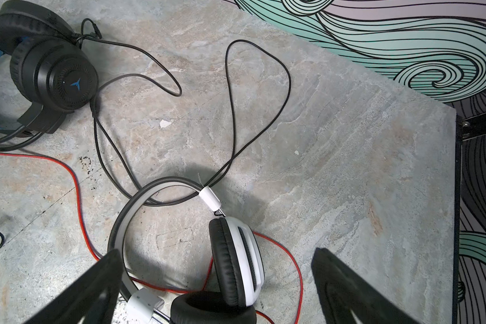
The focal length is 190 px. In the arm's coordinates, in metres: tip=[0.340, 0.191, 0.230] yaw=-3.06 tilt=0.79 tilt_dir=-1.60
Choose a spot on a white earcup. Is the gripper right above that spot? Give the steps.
White earcup: pixel (244, 263)
Where the gripper would land: (199, 229)
Offset right in the picture ≈ 0.046 m
Offset up in the picture ≈ -0.027 m
Picture right, in the arm's axes = (cos(yaw), sin(yaw)) = (cos(-3.06), sin(-3.06)) = (-0.997, -0.082)
Picture up, in the arm's axes = (-sin(yaw), cos(yaw)) = (0.082, -0.997)
Move = offset right · picture right + offset up · picture up = 0.046 · (-0.997, -0.082) + (-0.027) · (0.082, -0.997) = (-0.048, 0.023) m
New position = tip + move = (0.340, 0.191) + (-0.048, 0.023) = (0.292, 0.214) m
Distance to move = √((-0.048)² + 0.023²) = 0.053 m
Lined up (within 0.02 m)? 0.053 ≥ 0.02, so no
